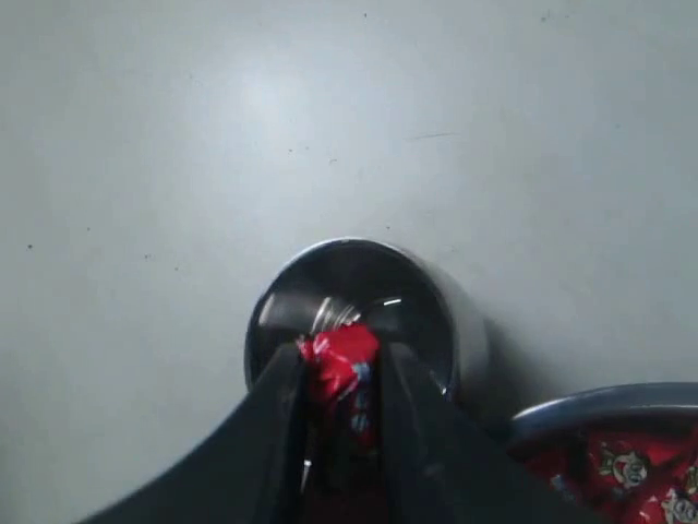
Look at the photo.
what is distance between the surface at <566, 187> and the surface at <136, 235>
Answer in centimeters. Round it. 22
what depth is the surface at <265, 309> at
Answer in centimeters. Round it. 17
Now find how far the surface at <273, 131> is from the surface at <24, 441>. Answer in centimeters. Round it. 21
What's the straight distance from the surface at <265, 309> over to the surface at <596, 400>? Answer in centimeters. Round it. 10
